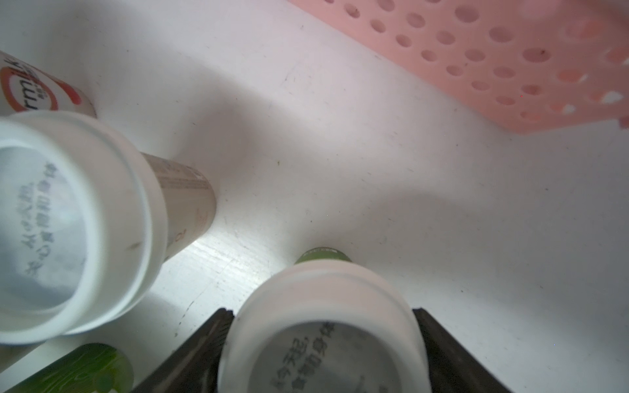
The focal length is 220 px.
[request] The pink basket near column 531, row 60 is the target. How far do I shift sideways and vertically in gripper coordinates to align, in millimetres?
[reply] right: 76 millimeters, up: 93 millimeters
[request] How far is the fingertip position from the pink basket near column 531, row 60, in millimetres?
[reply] approximately 123 millimeters
